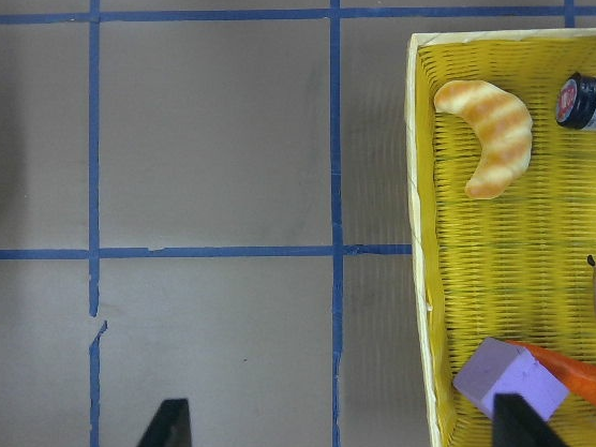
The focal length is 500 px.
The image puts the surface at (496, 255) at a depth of 48.6 cm.
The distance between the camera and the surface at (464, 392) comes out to 44.9 cm.
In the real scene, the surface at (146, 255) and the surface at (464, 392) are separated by 33.1 cm, point to point.
